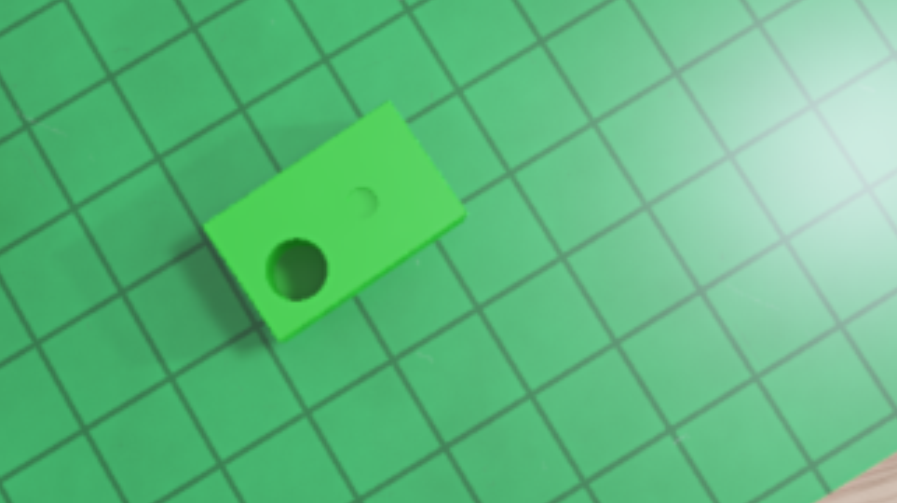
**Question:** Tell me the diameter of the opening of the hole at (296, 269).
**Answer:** about 2.4 centimeters

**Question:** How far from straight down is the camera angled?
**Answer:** about 5 deg

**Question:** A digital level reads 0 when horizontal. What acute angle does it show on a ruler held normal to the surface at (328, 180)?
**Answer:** about 90 deg

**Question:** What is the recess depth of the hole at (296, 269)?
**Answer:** about 3.5 centimeters

